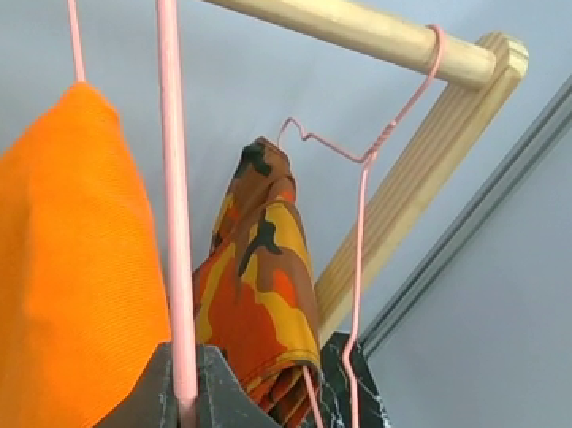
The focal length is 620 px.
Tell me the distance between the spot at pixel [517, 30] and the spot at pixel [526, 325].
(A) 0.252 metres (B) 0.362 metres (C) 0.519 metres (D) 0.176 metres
(B)
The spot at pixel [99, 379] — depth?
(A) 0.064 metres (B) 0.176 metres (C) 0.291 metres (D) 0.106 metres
(B)
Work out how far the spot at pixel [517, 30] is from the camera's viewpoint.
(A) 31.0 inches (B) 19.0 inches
(A)
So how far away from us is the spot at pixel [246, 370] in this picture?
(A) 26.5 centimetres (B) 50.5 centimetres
(B)
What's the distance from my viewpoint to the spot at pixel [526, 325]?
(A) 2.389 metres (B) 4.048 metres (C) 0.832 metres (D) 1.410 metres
(C)
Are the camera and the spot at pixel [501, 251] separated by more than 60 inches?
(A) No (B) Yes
(A)
